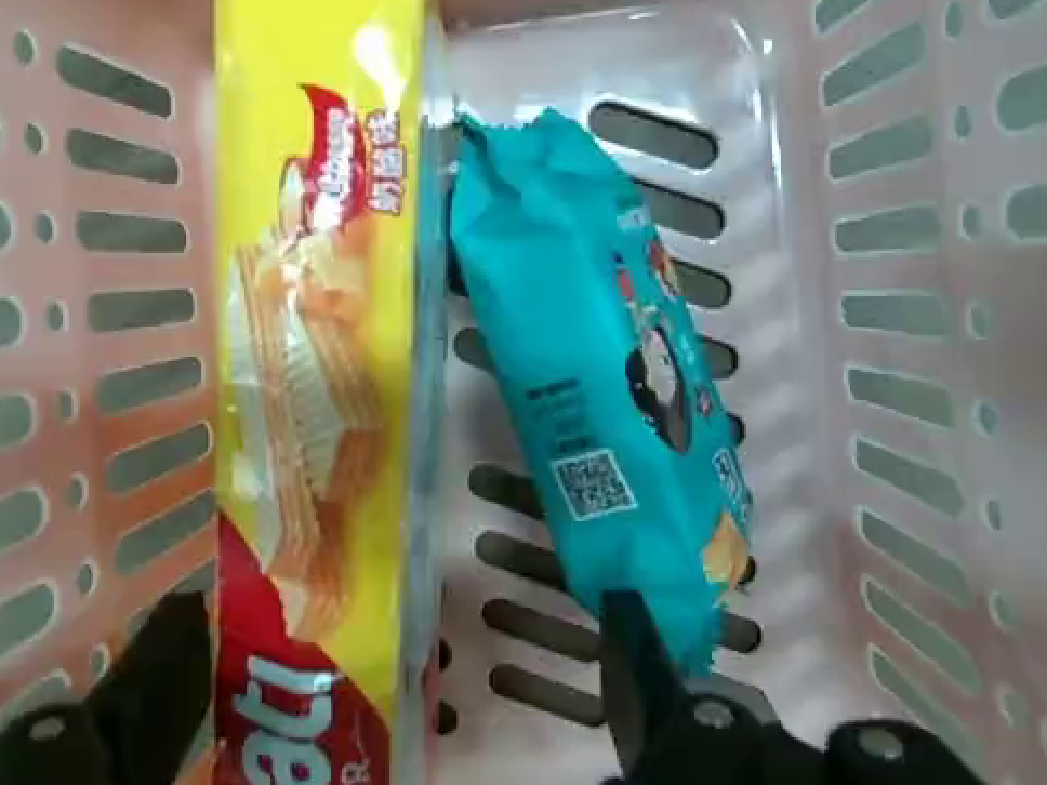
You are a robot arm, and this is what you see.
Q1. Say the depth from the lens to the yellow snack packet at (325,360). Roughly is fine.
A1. Roughly 127 mm.

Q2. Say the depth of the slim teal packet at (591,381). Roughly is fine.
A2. Roughly 172 mm.

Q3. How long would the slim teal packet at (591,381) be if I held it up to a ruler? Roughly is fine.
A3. Roughly 125 mm.

